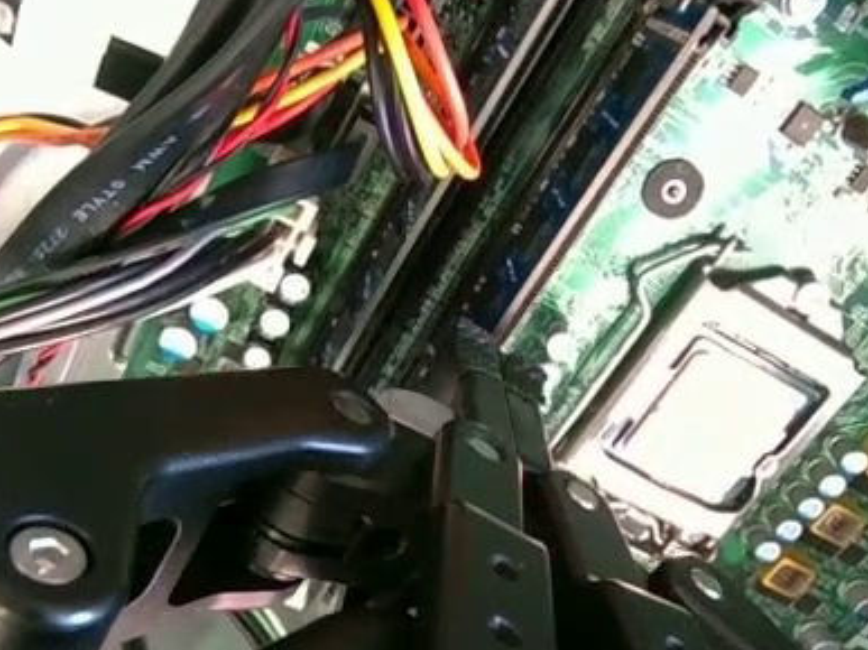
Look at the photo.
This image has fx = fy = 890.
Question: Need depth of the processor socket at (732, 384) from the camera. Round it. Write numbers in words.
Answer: Nineteen centimetres

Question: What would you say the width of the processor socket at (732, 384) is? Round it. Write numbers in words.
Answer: Five centimetres

